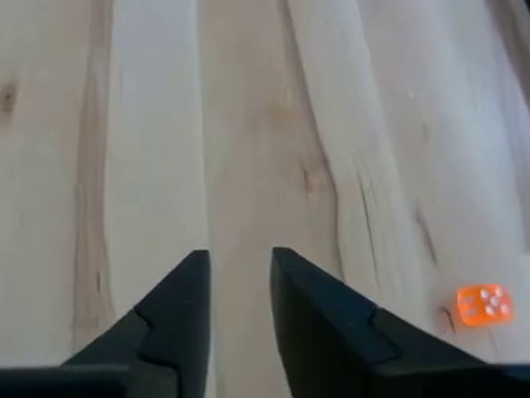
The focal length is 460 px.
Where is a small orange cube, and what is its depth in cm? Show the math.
Pixel: (483, 299)
Edge pixels: (457, 309), (511, 300)
Apparent size = √((511 − 457)² + (309 − 300)²) = 55 px
Actual size ≈ 2.3 cm
Depth = focal length × actual size / apparent size = 460 × 2.3 / 55 = 19.2 cm
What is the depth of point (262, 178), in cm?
20.5
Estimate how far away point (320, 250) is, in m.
0.19
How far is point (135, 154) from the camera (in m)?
0.21
